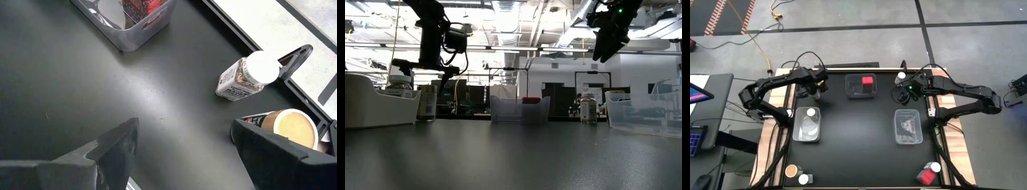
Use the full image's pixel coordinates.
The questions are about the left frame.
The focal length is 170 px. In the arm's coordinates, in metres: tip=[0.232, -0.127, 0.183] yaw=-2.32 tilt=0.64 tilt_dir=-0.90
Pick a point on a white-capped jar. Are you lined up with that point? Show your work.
White-capped jar: pixel (247, 76)
Spot straight below the gripper: (163, 137)
Error right in the image: about 0.102 m
Error up in the image: about 0.074 m
Image right, in the arm's axes = (cos(yaw), sin(yaw)) = (cos(-2.32), sin(-2.32)) = (-0.681, -0.732)
Image up, in the arm's axes = (-sin(yaw), cos(yaw)) = (0.732, -0.681)
Move = error right * image right + error up * image up = 0.102 * (-0.681, -0.732) + 0.074 * (0.732, -0.681) = (-0.015, -0.125) m
Goal = tip + move = (0.232, -0.127) + (-0.015, -0.125) = (0.217, -0.252) m
Length of the move = sqrt((-0.015)^2 + (-0.125)^2) = 0.126 m
Lined up (within 0.02 m)? 0.126 >= 0.02, so no
